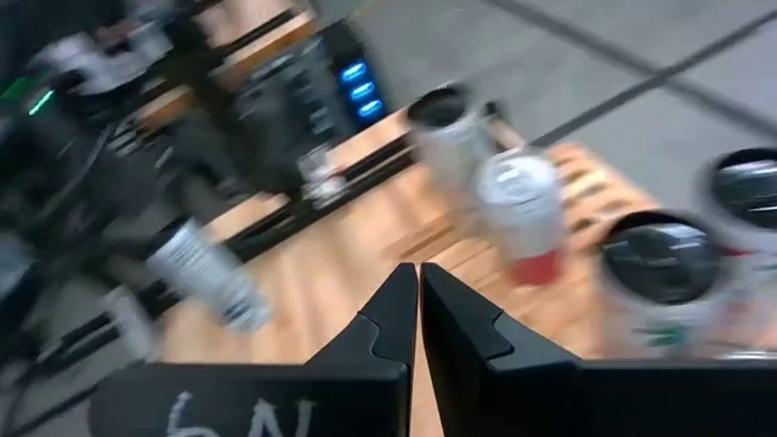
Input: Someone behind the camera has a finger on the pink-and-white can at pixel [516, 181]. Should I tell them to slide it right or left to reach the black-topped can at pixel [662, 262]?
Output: right
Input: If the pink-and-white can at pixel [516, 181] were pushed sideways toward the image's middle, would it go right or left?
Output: left
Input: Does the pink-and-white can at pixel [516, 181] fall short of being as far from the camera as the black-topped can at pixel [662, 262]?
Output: no
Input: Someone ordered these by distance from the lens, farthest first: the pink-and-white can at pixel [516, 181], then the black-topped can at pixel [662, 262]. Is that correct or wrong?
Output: correct
